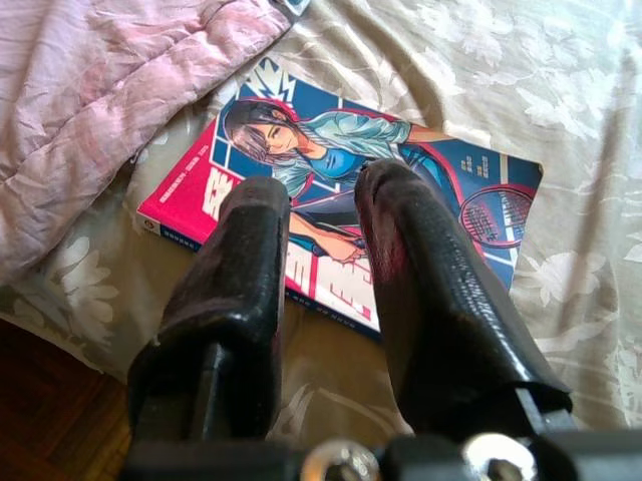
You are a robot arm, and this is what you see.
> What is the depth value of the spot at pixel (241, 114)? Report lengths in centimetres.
Estimated at 27.3 cm.
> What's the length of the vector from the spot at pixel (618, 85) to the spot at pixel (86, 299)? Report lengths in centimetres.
I get 46.3 cm.
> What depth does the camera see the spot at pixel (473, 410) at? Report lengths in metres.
Depth: 0.074 m.
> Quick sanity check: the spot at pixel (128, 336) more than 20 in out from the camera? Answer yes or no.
no
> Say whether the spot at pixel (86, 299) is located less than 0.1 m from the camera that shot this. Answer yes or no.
no
